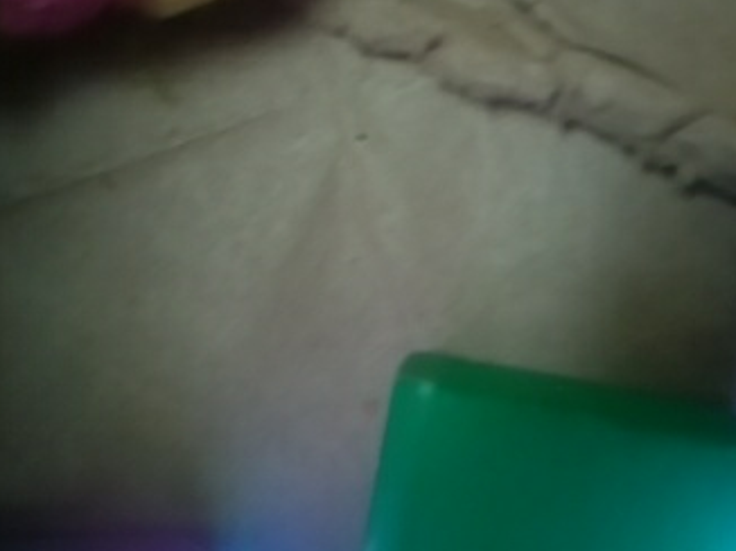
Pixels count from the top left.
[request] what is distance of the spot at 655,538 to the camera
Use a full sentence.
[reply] Looking through the camera, the spot at 655,538 is about 61 mm away.
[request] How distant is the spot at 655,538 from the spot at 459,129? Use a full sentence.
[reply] The distance of the spot at 459,129 from the spot at 655,538 is about 45 mm.
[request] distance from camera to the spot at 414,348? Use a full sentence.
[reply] The spot at 414,348 lies at roughly 79 mm from the camera.
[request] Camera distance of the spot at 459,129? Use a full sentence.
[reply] The depth of the spot at 459,129 is 78 mm.
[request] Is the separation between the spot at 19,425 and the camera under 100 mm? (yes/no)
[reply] yes
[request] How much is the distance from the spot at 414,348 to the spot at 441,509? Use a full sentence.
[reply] The vector from the spot at 414,348 to the spot at 441,509 has a length of 20 mm.
